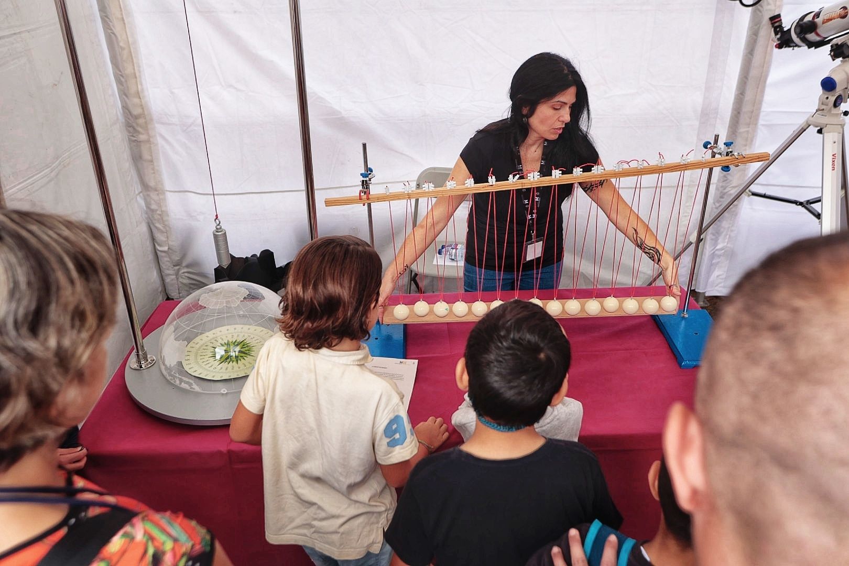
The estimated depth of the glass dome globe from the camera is 2.40m.
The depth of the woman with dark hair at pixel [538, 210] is 2.84m.
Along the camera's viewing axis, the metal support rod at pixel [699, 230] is 2.61m out.
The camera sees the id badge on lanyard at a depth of 2.82m.
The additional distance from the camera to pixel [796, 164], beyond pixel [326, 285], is 1.88m.
